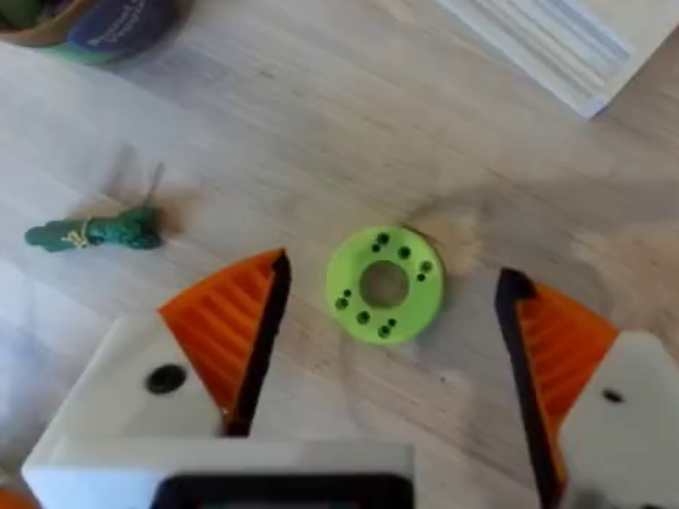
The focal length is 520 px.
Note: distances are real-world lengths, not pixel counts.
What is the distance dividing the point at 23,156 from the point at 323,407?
0.330 m

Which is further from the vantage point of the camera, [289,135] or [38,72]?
[38,72]

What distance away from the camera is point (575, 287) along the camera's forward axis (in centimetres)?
37.2

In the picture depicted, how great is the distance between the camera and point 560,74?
1.178 ft

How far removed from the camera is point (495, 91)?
379mm

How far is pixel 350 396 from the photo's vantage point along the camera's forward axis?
0.411 meters

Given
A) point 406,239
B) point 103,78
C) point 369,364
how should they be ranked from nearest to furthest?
1. point 406,239
2. point 369,364
3. point 103,78

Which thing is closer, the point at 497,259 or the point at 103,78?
the point at 497,259

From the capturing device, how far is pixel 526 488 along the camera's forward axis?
0.385 m

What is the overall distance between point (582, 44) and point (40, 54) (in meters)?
0.432

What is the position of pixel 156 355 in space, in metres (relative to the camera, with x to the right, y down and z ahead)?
(-0.056, 0.031, 0.164)

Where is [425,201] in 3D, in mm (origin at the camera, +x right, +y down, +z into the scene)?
(66, -41, 393)

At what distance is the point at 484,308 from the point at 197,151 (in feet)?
0.854

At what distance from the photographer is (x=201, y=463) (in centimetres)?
11.8

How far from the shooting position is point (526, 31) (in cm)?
36.1

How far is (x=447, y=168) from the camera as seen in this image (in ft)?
1.274

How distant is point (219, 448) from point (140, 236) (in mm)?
329

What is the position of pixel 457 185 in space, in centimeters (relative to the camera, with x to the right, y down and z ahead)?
(9.0, -5.2, 38.7)

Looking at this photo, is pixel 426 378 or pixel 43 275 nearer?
pixel 426 378

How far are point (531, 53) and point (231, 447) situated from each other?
35.0 cm

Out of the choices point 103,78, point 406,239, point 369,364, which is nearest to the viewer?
point 406,239

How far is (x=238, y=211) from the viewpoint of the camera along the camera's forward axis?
1.390 ft

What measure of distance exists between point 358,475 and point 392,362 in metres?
0.297
